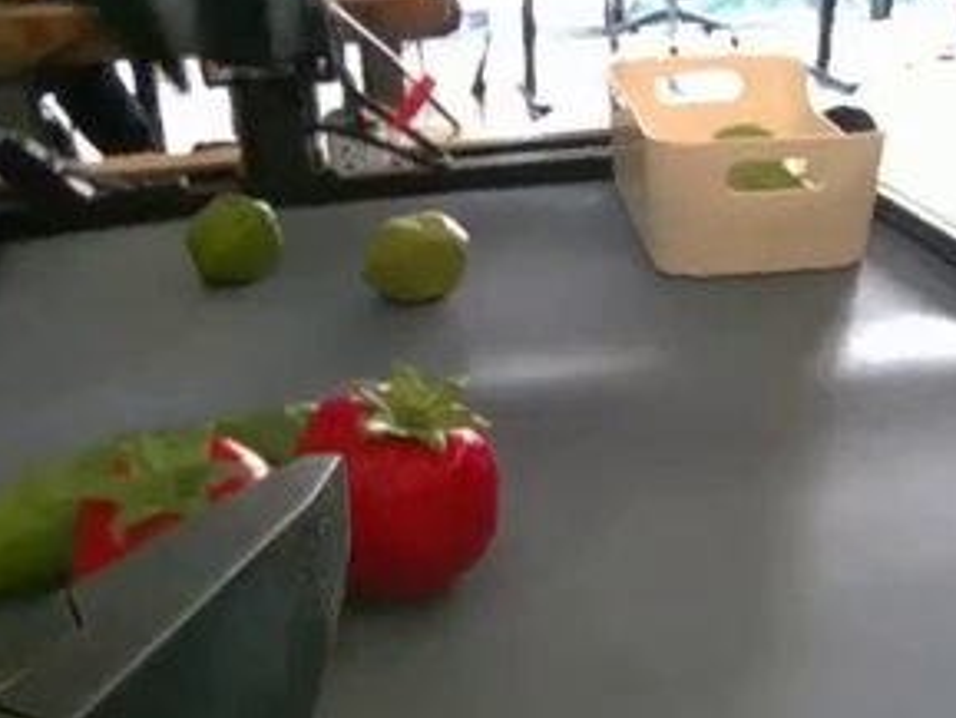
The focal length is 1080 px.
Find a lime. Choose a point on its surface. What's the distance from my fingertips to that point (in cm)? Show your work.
Where the fingertips would meet: at (702, 524), depth ≈ 10.9 cm
Lime: at (421, 243), depth ≈ 57.0 cm
Forward = object depth − fingertip depth = 57.0 − 10.9 = 46.1 cm
Right of the fingertips ≈ -10.3 cm
Down from the fingertips ≈ -6.9 cm
Distance = √(forward² + right² + down²) = √(46.1² + (-10.3)² + (-6.9)²) = 47.7 cm
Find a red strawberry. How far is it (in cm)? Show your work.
Position in the image: (398, 425)
Edge pixels: (373, 384), (445, 587)
Apparent size = √((445 − 373)² + (587 − 384)²) = 215 px
Physical size ≈ 6.5 cm
Depth = focal length × physical size / apparent size = 1080 × 6.5 / 215 = 32.7 cm
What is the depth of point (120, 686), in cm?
6.4
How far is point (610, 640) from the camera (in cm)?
33.8
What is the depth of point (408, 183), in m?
0.761
